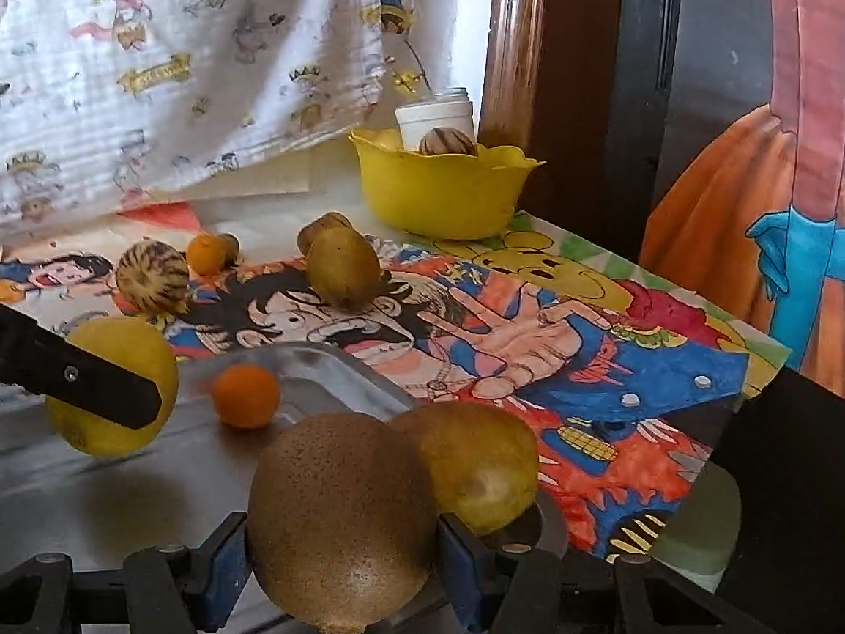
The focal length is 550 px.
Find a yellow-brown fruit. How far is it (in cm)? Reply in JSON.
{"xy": [477, 464], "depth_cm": 18.2}
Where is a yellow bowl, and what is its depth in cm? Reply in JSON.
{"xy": [444, 189], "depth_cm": 50.1}
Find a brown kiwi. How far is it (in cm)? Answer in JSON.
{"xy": [342, 519], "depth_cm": 11.4}
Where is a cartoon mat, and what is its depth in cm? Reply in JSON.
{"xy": [521, 328], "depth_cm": 36.3}
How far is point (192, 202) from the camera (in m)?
0.546
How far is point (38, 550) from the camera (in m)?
0.185
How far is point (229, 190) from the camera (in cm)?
55.1
